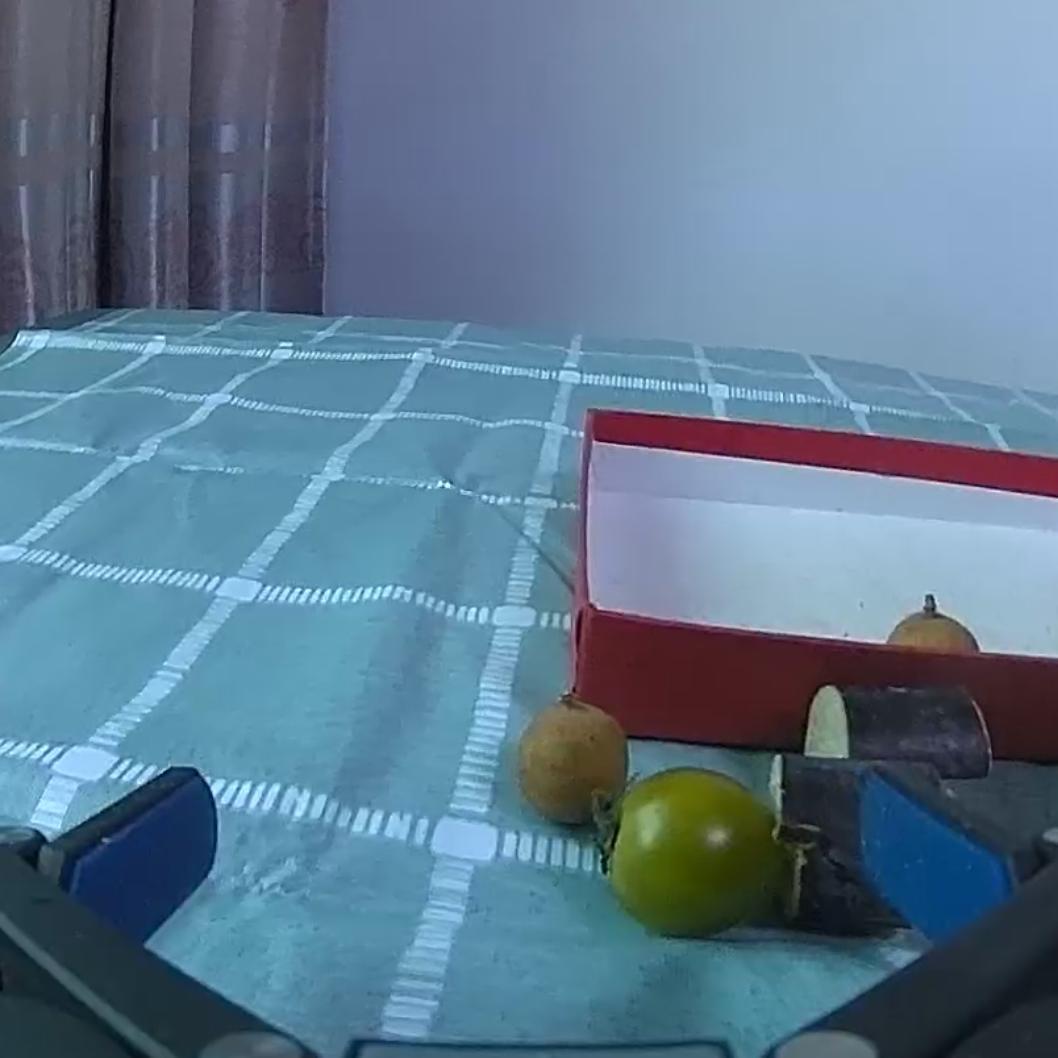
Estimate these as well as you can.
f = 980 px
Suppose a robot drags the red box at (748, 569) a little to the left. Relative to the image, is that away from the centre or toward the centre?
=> toward the centre
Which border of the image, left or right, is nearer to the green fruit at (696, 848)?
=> right
